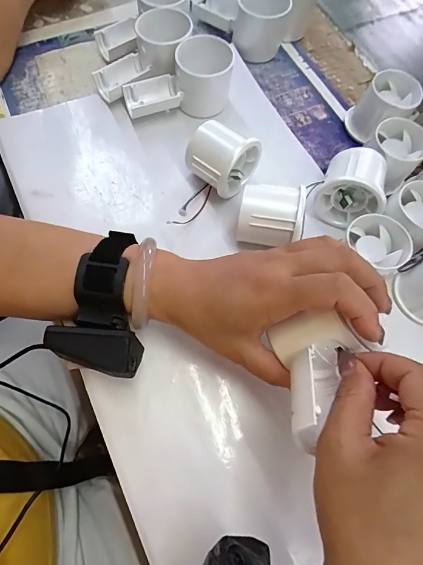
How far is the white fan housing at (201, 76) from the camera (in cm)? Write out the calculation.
Opposite edges: (204, 34), (204, 119)
True span ~ 8.9 cm
Apparent span = 119 - 34 = 85 px
Focal length ~ 350 px
Distance = focal length * true span / apparent span = 350 * 8.9 / 85 = 36.6 cm
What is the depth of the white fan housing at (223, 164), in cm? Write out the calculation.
Opposite edges: (191, 137), (251, 175)
True span ~ 6.7 cm
Apparent span = sqrt((251 - 191)**2 + (175 - 137)**2) = 71 px
Distance = focal length * true span / apparent span = 350 * 6.7 / 71 = 33.0 cm
